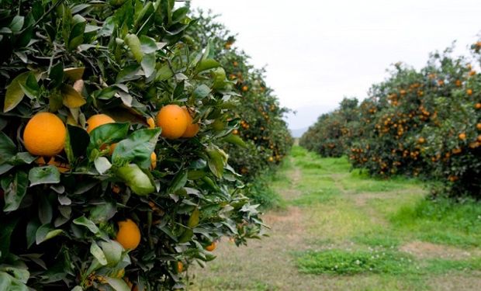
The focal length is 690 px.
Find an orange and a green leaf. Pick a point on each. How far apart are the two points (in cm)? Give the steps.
Orange: pixel (44, 134), depth ≈ 118.7 cm
Green leaf: pixel (136, 147), depth ≈ 119.2 cm
Gap in the image plane ≈ 15.9 cm
Depth gap = 119.2 − 118.7 = 0.5 cm
Distance = √(gap in the image plane² + depth gap²) = √(15.9² + 0.5²) = 15.9 cm
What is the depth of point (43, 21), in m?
1.22
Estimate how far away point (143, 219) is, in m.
1.31
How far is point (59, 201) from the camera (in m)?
1.20
